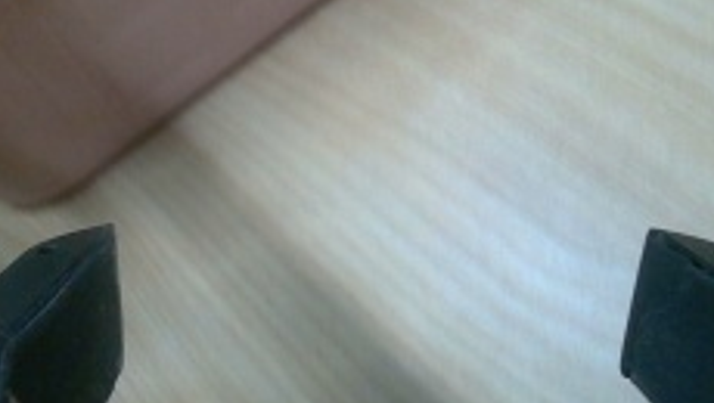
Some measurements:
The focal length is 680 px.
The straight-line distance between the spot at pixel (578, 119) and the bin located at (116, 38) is 0.139 metres.
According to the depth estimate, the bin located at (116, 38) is 0.205 metres from the camera.
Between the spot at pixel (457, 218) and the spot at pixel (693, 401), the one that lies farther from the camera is the spot at pixel (457, 218).
